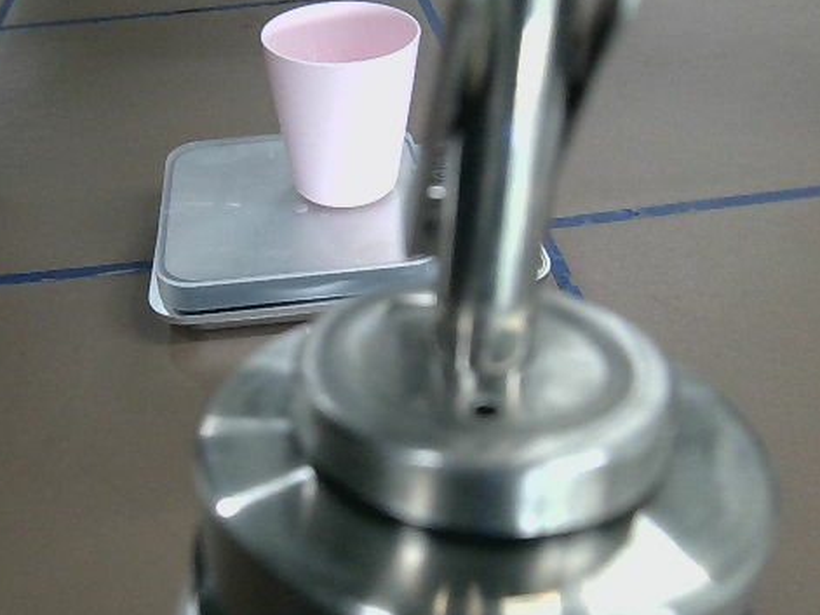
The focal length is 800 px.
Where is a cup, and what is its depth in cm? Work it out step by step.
Location: (347, 39)
Edge pixels: (340, 2), (340, 206)
Size in pixels = 206 − 2 = 204 px
Real size ≈ 10.4 cm
Depth = focal length × real size / size in pixels = 800 × 10.4 / 204 = 40.8 cm
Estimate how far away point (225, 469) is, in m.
0.17
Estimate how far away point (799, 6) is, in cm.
68.0
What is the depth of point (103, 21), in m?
0.75
